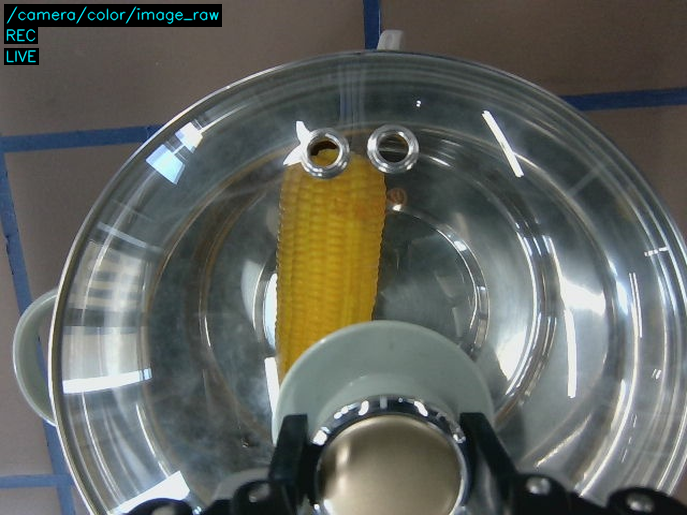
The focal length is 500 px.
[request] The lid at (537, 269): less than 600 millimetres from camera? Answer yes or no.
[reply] yes
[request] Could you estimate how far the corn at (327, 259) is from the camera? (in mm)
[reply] It's about 226 millimetres away.
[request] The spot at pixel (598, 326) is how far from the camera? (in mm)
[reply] I'd estimate 222 millimetres.
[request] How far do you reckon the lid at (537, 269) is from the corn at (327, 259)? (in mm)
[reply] 116 millimetres or so.
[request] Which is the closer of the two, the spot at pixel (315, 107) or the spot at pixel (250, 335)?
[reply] Should be the spot at pixel (315, 107).
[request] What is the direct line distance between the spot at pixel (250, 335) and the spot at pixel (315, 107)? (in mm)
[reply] Close to 132 millimetres.
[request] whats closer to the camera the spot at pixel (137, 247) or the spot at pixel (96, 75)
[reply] The spot at pixel (137, 247), I think.
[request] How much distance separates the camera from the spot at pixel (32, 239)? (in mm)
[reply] Close to 319 millimetres.
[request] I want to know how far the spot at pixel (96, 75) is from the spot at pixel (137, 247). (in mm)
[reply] Somewhere around 172 millimetres.
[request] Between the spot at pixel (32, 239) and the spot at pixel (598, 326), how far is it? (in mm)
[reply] Roughly 334 millimetres in a straight line.
